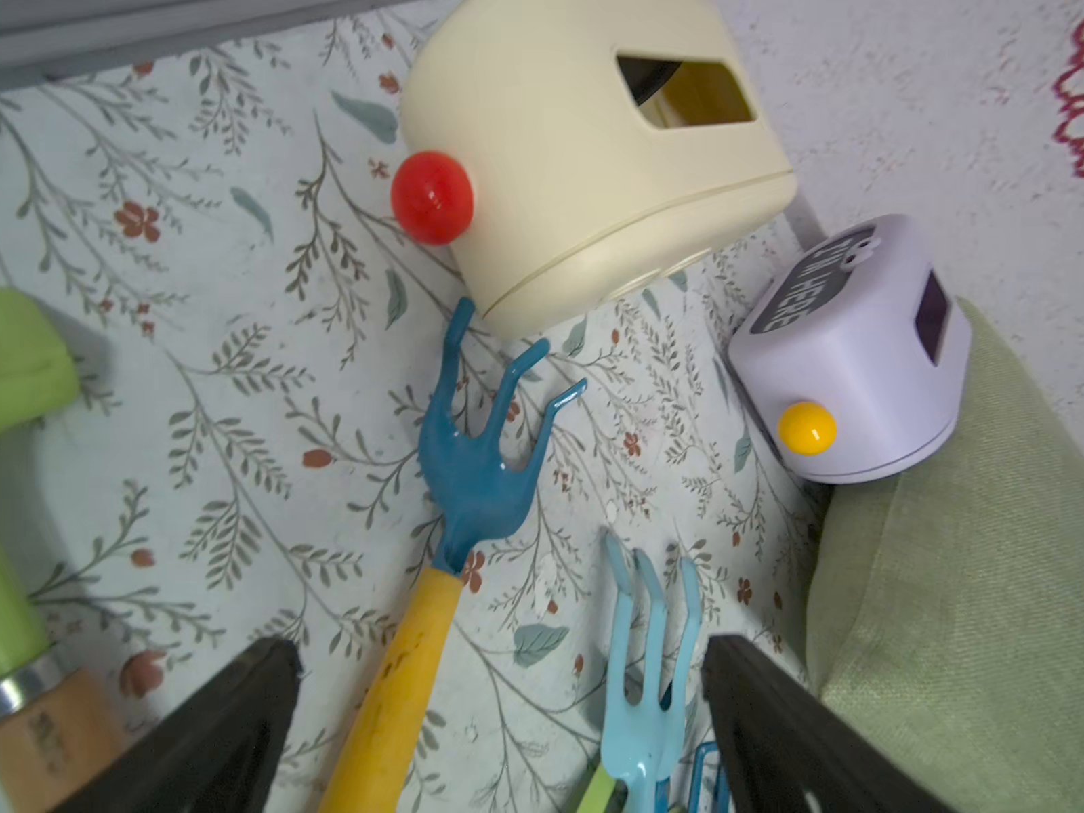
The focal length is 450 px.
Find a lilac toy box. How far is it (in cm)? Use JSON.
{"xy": [864, 366], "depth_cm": 25.6}
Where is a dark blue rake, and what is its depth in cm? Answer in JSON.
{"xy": [470, 458], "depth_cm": 18.8}
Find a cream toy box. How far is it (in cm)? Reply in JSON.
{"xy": [583, 141], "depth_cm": 15.0}
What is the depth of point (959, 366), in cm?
29.1
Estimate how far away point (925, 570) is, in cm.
24.2
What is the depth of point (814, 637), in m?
0.241
